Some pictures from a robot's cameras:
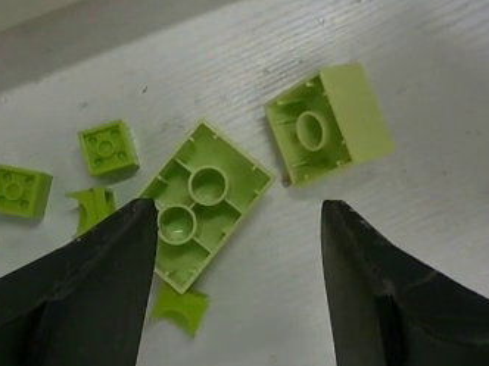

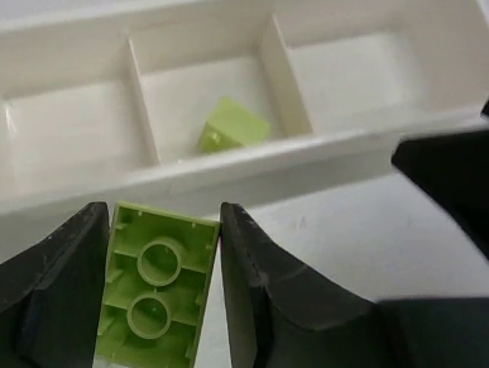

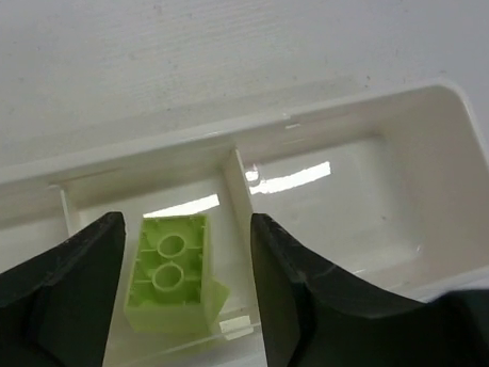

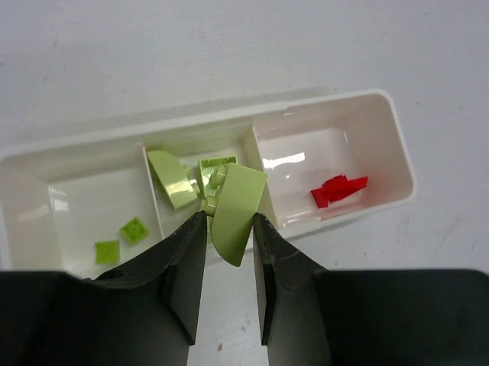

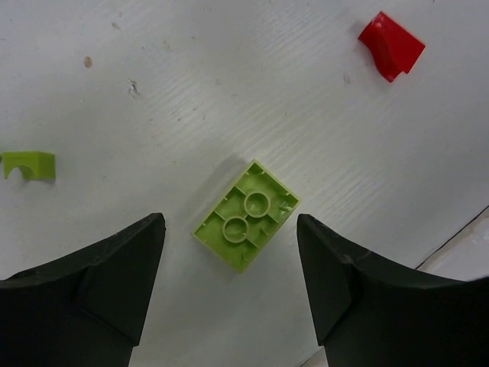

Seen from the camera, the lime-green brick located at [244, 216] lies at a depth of 5.8 in.
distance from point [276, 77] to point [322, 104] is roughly 1.2 in
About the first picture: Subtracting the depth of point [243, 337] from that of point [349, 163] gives -1.2 in.
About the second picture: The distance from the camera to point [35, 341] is 2.8 in.
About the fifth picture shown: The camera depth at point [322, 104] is 6.7 in.
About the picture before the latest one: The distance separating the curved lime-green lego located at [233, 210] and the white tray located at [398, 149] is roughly 7.0 in.
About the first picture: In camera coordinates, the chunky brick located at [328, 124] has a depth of 7.1 in.
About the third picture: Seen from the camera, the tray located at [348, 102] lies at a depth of 8.0 in.
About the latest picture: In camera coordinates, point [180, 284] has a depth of 6.4 in.
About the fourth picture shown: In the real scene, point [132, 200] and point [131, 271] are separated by 7.1 in, point to point.
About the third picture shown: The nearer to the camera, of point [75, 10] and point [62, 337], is point [62, 337].
